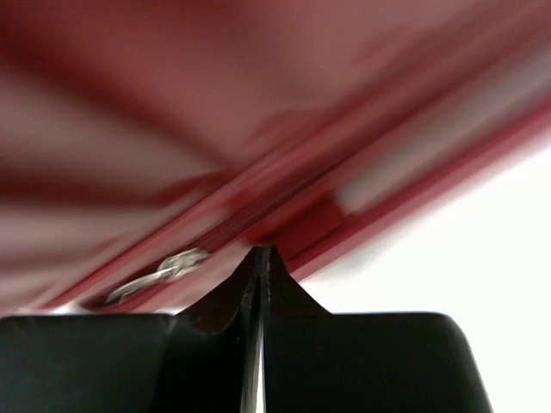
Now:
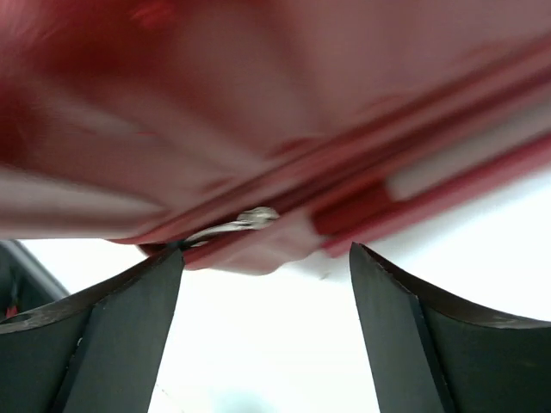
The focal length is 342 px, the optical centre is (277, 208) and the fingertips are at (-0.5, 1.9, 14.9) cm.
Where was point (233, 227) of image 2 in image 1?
[157, 276]
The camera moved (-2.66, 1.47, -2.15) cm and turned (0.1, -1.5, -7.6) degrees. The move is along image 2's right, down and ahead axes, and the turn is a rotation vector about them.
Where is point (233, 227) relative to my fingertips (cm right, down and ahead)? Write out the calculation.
Match in image 1: (157, 276)
Lens distortion: small
Corrected for the turn = (157, 276) rotated by (-0.1, 1.5, 7.6) degrees = (159, 260)
Disparity in x = 159 − 233 = -74 px
Pixels from centre = 159 − 277 = -118 px
Depth = (focal length × move right − pixels from centre × move ahead) ÷ disparity = (342 × (-2.66) − (-118) × (-2.15)) ÷ (-74) = (-909.72 − 253.7) ÷ (-74) = -1163.42 ÷ (-74) = 15.7 cm
Right of the camera = (x − centre x) × depth ÷ focal length = (233 − 277) × 15.7 ÷ 342 = -2.0 cm
Down from the camera = (y − centre y) × depth ÷ focal length = (227 − 208) × 15.7 ÷ 342 = 0.9 cm
Offset = (right, down, depth) − fingertips = (-2.0, 0.9, 15.7) − (-0.5, 1.9, 14.9) = (-1.5, -1.0, 0.8) cm
Would closing now pinch that exact spot? maybe
